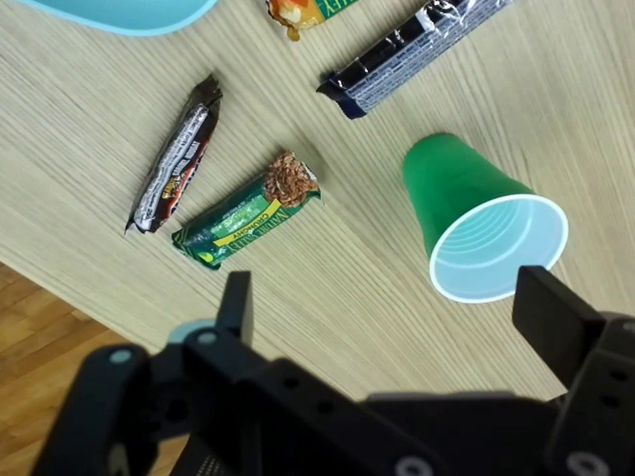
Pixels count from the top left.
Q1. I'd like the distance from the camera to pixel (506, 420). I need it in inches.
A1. 3.7 inches

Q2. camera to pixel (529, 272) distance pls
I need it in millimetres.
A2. 157 millimetres

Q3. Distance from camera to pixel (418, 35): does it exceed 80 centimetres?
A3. No

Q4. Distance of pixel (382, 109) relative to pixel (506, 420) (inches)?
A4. 12.4 inches

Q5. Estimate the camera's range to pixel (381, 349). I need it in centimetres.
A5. 56.1 centimetres

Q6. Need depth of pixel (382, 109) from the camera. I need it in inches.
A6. 14.9 inches

